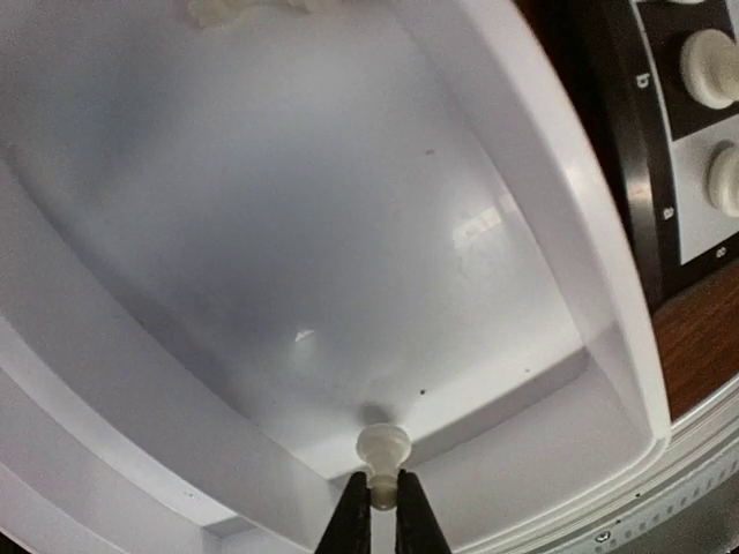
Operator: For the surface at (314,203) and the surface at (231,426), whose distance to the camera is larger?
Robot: the surface at (231,426)
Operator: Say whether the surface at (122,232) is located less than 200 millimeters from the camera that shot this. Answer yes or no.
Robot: yes
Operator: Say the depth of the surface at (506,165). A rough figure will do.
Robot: 71 millimeters
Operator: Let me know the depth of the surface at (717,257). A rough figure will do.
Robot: 79 millimeters
